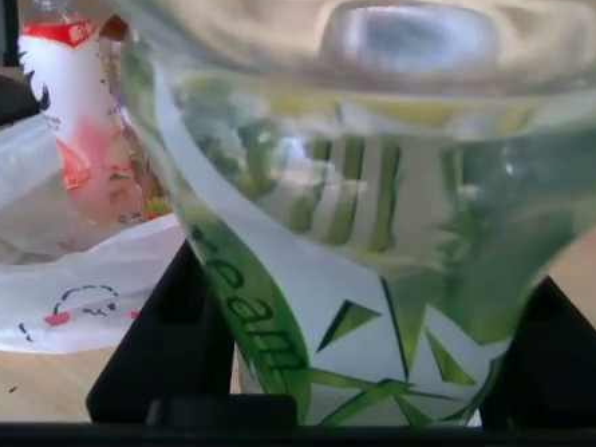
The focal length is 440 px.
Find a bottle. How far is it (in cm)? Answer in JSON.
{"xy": [62, 60], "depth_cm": 31.4}
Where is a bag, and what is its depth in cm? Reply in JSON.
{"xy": [14, 279], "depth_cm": 23.3}
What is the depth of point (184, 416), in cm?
6.1
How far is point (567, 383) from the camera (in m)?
0.068
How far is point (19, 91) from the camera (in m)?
0.648
